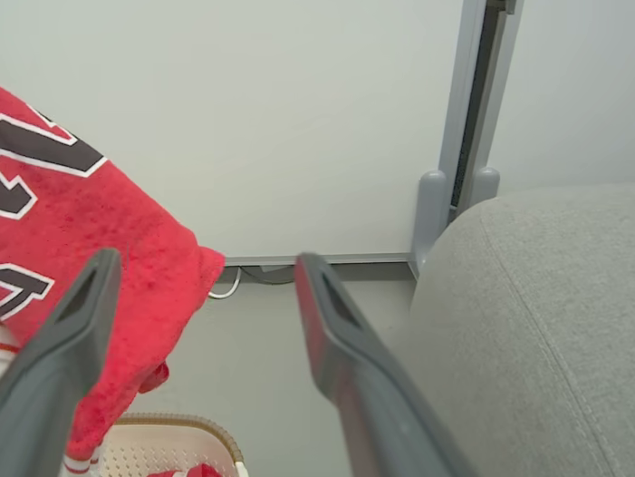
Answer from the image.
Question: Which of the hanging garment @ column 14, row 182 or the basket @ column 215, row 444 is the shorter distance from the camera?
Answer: the hanging garment

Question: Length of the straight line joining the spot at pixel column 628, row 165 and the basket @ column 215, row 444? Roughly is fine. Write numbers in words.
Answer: seventy-six centimetres

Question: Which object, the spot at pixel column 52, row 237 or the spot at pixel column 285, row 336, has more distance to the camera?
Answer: the spot at pixel column 285, row 336

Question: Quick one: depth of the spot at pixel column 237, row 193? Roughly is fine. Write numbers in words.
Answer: seventy-seven centimetres

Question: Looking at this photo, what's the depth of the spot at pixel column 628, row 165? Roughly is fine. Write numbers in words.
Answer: eighty-one centimetres

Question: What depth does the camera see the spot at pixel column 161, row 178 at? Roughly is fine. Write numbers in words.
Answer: seventy-four centimetres

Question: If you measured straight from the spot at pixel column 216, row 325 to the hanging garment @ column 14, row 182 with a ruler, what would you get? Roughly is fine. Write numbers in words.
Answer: sixty-nine centimetres

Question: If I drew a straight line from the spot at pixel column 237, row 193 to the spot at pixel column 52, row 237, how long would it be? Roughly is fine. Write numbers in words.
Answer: sixty-two centimetres

